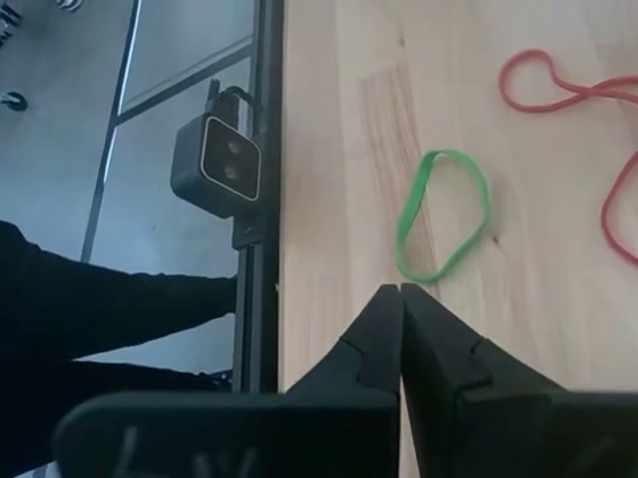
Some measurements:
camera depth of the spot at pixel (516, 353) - 0.17m
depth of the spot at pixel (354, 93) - 0.27m
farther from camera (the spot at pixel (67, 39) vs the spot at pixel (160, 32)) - the spot at pixel (67, 39)
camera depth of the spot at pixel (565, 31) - 0.21m
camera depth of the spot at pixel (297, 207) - 0.27m
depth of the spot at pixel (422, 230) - 0.21m
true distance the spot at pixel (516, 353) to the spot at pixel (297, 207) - 0.15m
